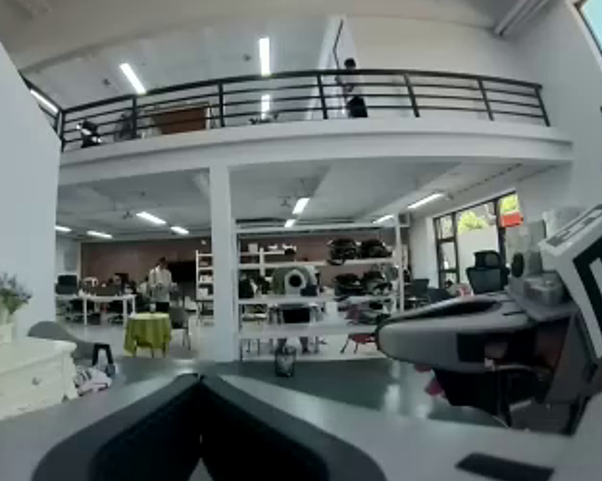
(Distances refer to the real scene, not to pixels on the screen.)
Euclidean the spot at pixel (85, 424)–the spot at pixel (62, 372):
1.20 metres
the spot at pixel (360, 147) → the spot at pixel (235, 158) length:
1.32 metres
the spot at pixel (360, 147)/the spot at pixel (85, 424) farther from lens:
The spot at pixel (360, 147)
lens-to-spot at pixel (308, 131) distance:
2.95 metres
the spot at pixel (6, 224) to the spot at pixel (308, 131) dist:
2.72 metres
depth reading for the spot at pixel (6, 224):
0.85 metres
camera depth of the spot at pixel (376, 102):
3.40 metres
